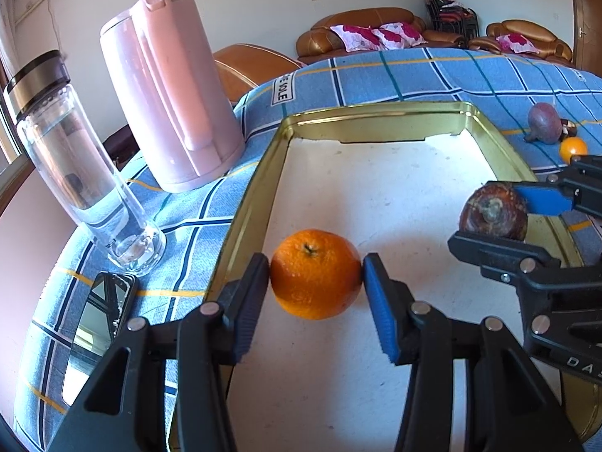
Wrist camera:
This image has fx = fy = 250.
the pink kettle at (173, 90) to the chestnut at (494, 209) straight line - 23.8 cm
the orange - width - 4.2 cm
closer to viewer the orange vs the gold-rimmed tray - the orange
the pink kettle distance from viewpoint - 17.4 cm
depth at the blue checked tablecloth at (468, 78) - 30.1 cm
